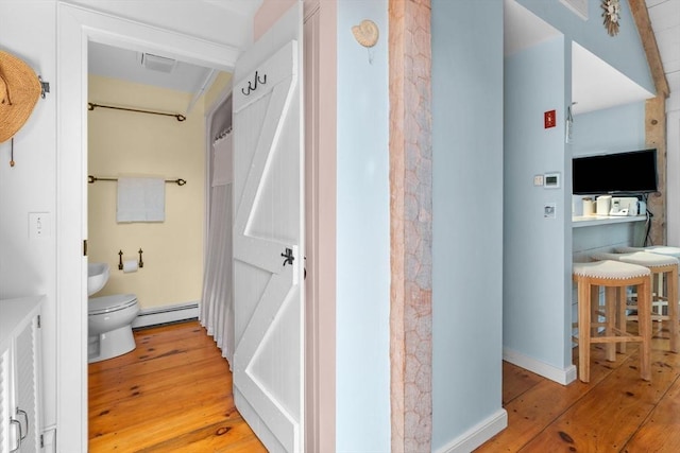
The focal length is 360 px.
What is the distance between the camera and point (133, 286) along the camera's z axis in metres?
3.35

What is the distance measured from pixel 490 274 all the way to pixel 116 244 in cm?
312

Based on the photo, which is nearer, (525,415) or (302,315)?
(302,315)

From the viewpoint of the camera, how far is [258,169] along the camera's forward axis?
178 cm

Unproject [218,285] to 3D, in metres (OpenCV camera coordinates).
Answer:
(-1.01, 0.49, 3.03)

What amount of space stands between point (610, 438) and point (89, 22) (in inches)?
123

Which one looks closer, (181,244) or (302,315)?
(302,315)

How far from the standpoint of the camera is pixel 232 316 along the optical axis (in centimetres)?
265

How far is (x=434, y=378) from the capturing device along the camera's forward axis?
153 centimetres

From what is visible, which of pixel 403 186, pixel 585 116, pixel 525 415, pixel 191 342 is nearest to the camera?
pixel 403 186

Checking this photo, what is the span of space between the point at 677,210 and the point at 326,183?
4.05 metres

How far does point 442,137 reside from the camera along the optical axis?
5.02ft

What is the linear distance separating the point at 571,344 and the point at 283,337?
1.89 metres

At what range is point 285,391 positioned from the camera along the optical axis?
158cm

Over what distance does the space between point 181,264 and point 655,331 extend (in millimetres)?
4366

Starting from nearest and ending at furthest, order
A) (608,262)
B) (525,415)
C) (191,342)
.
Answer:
(525,415) → (608,262) → (191,342)

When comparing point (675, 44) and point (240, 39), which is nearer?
point (240, 39)

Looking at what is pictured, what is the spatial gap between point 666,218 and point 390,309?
3.83 meters

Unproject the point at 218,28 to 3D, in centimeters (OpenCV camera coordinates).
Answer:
(-67, -109, 201)

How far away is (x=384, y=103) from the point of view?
138 centimetres

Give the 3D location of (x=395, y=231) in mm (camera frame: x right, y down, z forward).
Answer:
(207, 20, 1351)

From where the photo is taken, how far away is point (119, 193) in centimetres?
324

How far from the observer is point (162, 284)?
3.50 metres
